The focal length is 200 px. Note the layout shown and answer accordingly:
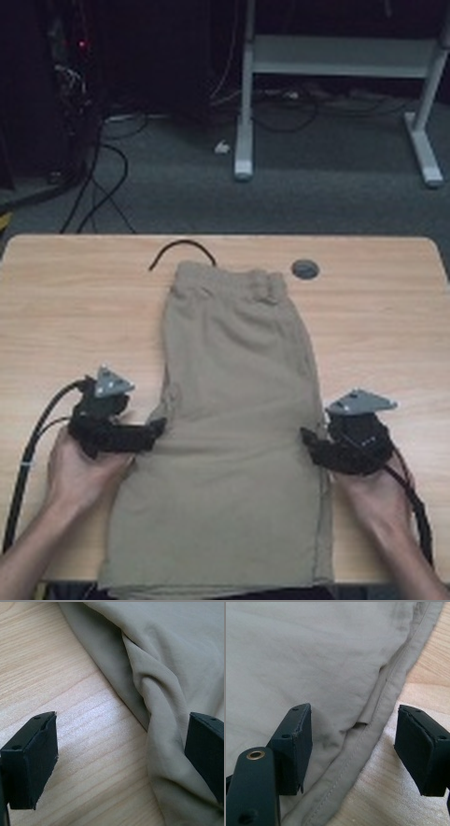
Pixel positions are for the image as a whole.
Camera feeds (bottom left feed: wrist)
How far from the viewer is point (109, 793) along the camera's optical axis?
0.106 meters

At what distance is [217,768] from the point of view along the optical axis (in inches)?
3.05

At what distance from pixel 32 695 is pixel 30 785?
2.83 inches

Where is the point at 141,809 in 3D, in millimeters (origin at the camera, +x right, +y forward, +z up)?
(15, 105, -49)

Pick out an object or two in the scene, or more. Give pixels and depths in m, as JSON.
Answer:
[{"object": "cloth", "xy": [156, 695], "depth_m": 0.107}]

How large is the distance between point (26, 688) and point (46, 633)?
0.163ft

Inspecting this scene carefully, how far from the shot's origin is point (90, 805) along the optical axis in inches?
4.03

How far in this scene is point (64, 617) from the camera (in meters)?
0.159

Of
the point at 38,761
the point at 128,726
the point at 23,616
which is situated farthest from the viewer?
the point at 23,616

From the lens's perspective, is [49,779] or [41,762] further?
[49,779]

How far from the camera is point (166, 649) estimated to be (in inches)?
5.23

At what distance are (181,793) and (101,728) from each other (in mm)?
55

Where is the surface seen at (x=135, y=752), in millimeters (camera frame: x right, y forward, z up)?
(14, 118, -22)

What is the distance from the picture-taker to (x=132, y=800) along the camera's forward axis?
0.106 meters

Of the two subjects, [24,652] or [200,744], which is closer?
[200,744]

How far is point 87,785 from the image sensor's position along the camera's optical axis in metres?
0.106

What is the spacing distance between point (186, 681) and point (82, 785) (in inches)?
3.38

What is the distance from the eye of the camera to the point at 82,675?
13.7 centimetres
